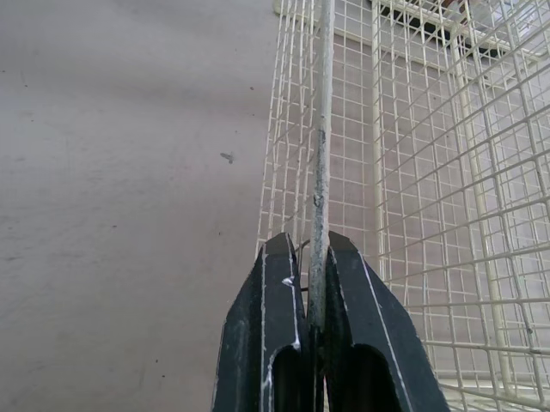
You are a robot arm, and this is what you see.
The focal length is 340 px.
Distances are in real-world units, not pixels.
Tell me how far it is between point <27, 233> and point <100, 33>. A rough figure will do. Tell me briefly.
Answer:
5 inches or so.
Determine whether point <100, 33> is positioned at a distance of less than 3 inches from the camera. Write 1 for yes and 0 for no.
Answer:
0
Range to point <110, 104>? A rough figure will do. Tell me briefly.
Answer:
Estimated at 7 inches.
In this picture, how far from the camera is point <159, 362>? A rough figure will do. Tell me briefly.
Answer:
6 inches.
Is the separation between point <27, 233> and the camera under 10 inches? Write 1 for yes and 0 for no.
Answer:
1
